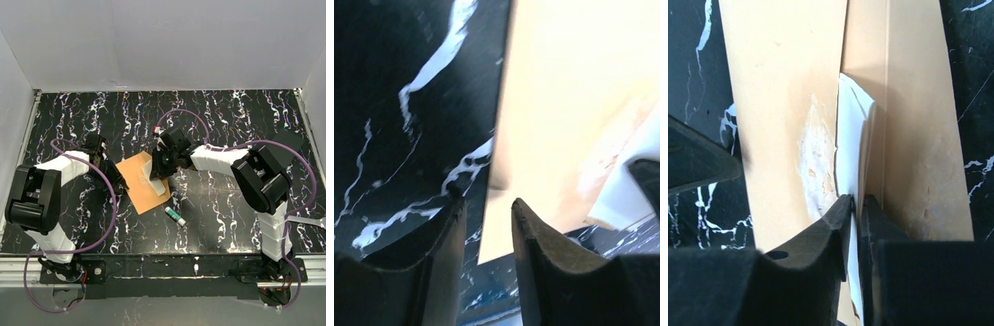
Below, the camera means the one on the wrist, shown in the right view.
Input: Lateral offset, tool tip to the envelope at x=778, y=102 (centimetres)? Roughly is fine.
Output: It comes to 4 cm left.
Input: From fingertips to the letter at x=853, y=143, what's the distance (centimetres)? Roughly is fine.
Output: It's 3 cm.
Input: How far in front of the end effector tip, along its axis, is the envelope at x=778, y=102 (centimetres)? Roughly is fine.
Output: 5 cm in the pointing direction.
